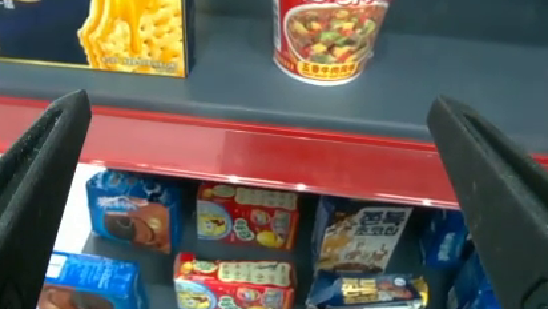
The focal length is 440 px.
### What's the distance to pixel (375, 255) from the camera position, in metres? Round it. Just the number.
0.72

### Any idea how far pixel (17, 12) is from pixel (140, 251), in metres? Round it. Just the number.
0.49

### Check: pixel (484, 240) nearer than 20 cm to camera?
Yep

